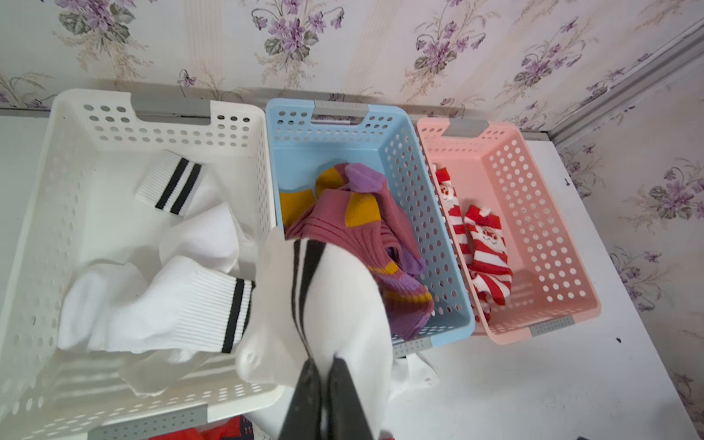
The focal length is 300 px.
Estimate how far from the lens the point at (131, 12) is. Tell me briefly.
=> The point at (131, 12) lies at roughly 28.8 cm from the camera.
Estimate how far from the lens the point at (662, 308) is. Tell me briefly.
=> The point at (662, 308) lies at roughly 63.2 cm from the camera.
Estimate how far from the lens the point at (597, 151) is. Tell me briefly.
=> The point at (597, 151) lies at roughly 69.8 cm from the camera.
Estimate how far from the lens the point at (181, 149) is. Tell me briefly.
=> The point at (181, 149) lies at roughly 36.8 cm from the camera.
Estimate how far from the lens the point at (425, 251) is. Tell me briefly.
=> The point at (425, 251) lies at roughly 41.9 cm from the camera.
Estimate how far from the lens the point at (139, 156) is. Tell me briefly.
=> The point at (139, 156) lies at roughly 35.1 cm from the camera.
